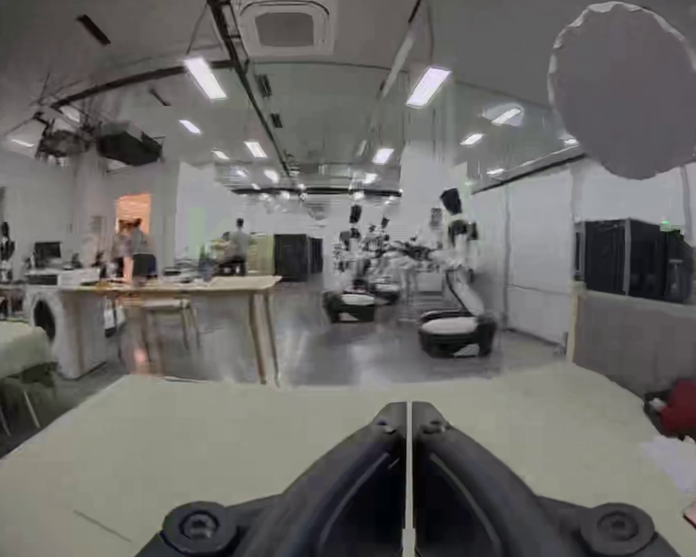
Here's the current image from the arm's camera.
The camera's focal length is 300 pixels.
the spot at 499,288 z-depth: 3392 mm
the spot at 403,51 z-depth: 3761 mm
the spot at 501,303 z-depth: 3356 mm
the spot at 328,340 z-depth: 3424 mm
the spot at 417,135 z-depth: 5901 mm
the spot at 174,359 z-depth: 2676 mm
